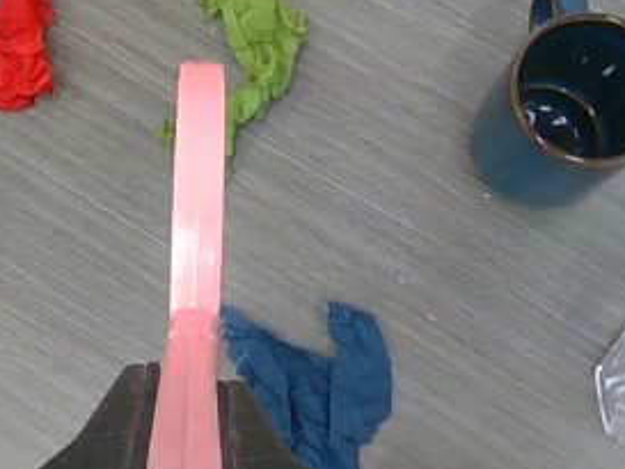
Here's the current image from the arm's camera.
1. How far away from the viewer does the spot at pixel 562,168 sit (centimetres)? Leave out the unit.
36.3
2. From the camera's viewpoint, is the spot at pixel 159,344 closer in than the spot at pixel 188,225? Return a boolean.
false
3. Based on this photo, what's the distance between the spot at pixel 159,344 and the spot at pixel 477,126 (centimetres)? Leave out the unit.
17.5
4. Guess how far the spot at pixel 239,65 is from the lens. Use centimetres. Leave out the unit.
43.8
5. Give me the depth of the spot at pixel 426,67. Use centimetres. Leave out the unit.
44.5
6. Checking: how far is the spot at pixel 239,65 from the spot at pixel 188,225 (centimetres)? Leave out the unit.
28.7
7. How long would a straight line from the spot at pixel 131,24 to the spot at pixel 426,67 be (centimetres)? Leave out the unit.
14.5
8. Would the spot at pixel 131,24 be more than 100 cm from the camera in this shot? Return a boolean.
false
